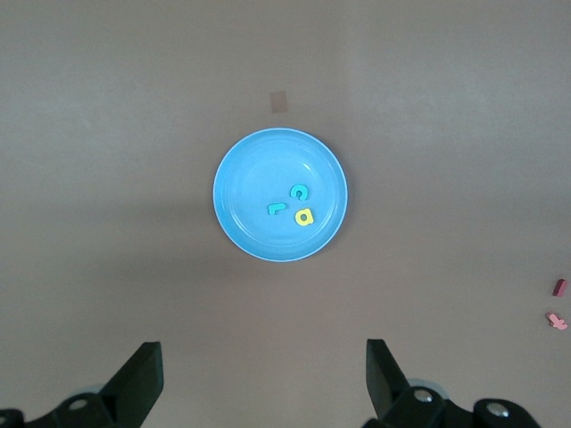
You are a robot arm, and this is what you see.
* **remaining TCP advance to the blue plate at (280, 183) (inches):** 14.3
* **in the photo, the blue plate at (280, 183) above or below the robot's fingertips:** above
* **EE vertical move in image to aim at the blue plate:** up
